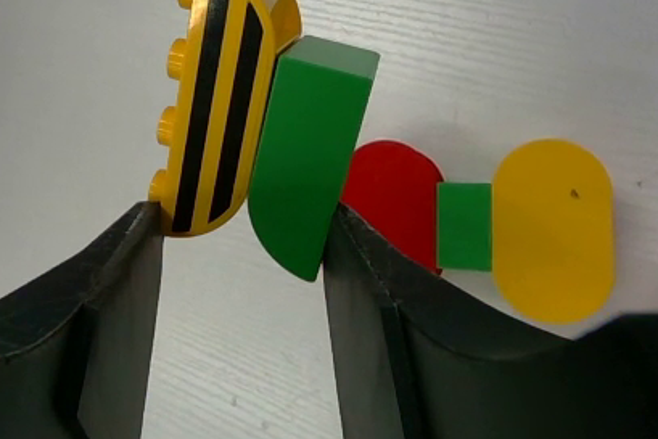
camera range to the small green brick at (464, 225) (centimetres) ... 22.7
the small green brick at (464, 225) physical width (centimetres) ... 1.9
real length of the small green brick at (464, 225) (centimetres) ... 3.0
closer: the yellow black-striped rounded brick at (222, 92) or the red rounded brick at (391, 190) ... yellow black-striped rounded brick
